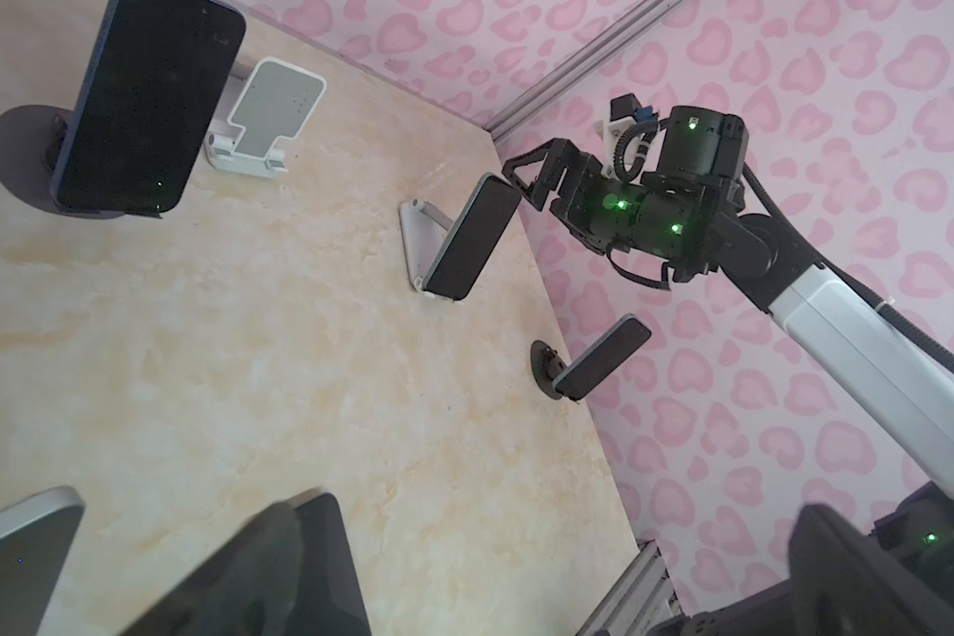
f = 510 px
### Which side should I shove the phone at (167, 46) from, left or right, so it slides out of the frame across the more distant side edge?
Left

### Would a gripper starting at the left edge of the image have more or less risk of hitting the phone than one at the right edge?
More

